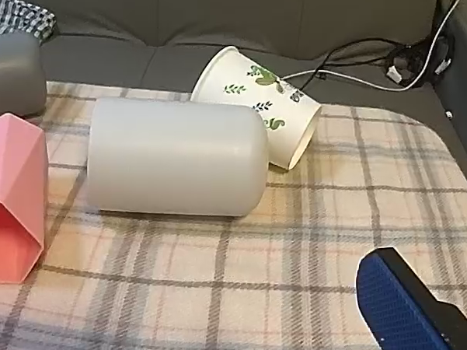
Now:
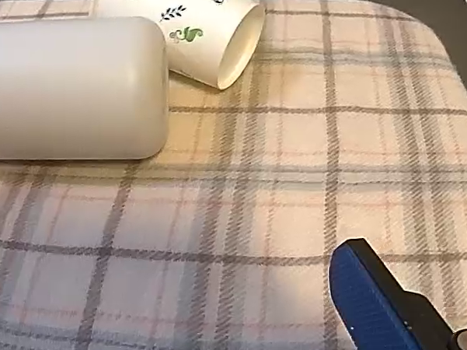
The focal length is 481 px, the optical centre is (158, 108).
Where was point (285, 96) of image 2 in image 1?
[334, 177]
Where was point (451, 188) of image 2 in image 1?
[461, 242]
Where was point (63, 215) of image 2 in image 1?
[176, 258]
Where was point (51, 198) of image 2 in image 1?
[164, 245]
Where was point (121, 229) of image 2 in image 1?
[228, 268]
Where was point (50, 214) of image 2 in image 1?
[164, 256]
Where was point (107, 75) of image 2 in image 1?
[233, 145]
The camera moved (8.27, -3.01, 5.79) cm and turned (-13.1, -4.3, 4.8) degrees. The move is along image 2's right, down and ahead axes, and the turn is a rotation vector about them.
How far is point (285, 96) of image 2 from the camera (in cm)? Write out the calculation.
In image 1: (334, 177)
Lens distortion: too large to triangulate
Depth: about 26.7 cm
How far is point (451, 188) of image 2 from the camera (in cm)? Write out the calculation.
In image 1: (461, 242)
Lens distortion: too large to triangulate
Depth: about 21.1 cm
